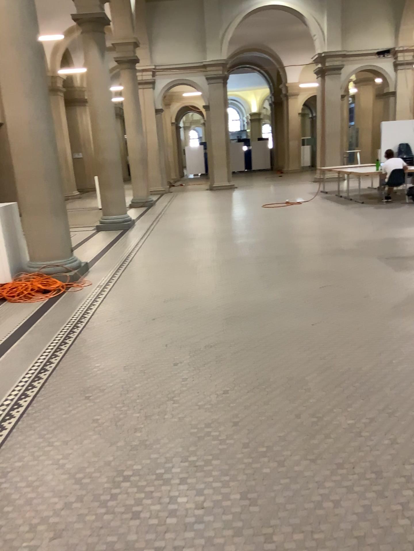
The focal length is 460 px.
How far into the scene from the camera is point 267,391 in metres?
2.87

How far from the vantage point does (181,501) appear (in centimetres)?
202

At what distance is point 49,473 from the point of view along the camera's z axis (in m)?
2.27

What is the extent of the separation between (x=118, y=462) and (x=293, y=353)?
1.58 meters

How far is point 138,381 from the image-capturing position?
3.12 metres

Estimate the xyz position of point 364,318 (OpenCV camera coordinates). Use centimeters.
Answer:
(137, 42, 394)

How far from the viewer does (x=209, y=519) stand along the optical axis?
1.92m

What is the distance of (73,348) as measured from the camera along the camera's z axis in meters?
3.71

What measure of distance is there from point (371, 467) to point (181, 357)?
1.63 metres

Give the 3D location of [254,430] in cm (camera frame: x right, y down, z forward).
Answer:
(26, 88, 249)

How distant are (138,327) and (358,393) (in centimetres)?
203

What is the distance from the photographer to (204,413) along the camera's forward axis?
2.68 m

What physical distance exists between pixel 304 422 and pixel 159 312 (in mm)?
2190

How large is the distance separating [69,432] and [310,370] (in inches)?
62.9

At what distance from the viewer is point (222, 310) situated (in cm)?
439

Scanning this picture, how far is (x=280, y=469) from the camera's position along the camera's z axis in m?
2.18

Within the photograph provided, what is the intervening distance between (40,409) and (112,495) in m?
0.99

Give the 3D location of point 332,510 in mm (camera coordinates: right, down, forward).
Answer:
(529, 1013, 1919)
